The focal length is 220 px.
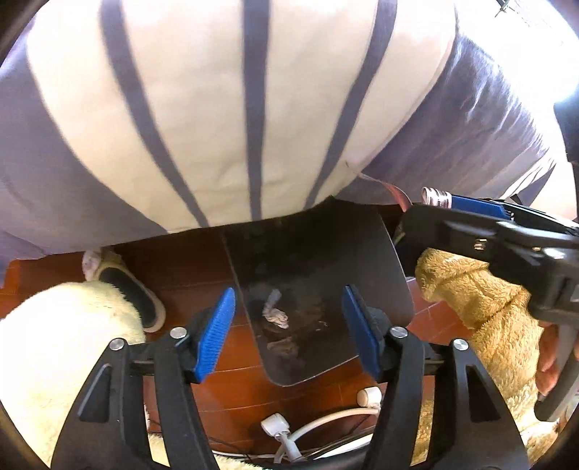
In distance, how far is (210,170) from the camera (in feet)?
0.42

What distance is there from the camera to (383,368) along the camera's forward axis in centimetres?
5.9

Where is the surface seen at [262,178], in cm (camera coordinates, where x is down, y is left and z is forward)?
(-3.8, 1.9, 15.3)

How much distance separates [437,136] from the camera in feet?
0.42

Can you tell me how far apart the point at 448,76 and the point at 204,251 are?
44.7 cm

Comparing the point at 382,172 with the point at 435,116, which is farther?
the point at 382,172

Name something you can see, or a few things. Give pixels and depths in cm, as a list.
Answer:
- crumpled white tissue [275, 313]: 20.7 cm
- silvery wrapper [436, 197]: 12.5 cm

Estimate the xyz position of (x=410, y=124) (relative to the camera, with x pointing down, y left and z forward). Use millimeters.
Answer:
(-71, -78, 118)

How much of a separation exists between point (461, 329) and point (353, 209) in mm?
597

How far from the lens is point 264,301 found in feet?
0.68

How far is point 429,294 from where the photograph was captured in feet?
1.17

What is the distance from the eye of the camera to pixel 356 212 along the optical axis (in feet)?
0.86

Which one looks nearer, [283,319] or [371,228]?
[283,319]

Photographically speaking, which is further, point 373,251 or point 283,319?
point 373,251

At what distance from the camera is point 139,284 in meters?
0.35

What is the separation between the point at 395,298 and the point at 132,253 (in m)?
0.48

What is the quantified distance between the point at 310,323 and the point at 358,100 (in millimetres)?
198

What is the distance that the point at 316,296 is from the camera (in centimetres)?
22.2
